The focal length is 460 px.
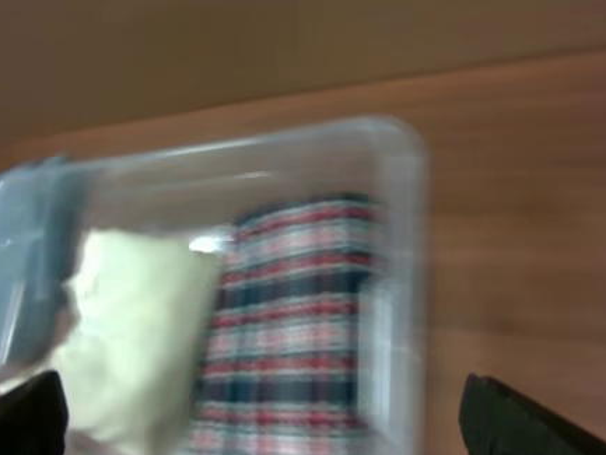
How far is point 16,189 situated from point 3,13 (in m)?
0.231

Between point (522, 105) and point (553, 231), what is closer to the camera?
point (553, 231)

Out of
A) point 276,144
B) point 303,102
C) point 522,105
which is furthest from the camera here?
point 303,102

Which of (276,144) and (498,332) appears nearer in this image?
(276,144)

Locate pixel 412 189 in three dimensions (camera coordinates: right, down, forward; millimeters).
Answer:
(60, -21, 256)

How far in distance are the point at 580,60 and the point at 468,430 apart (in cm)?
38.0

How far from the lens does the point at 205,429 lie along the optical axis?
332mm

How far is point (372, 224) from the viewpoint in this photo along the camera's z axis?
13.38 inches

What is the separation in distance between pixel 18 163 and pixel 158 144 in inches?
10.21

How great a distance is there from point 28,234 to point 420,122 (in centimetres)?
45.3

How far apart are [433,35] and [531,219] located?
0.164 m

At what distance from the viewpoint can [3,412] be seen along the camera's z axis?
0.069 metres

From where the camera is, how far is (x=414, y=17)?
0.351m

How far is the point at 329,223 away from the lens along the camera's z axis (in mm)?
341

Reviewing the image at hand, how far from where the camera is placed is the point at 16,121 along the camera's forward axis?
1.925 feet

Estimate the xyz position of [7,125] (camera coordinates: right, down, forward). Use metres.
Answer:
(-0.410, -0.142, 0.602)

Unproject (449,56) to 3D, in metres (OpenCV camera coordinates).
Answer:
(0.125, -0.146, 0.395)

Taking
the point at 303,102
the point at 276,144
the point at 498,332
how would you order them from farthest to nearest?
1. the point at 303,102
2. the point at 498,332
3. the point at 276,144

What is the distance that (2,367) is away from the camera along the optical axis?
0.474m

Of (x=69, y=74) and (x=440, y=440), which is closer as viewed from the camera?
(x=440, y=440)

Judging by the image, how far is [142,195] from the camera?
0.414 metres

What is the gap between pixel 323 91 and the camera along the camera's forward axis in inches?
18.18
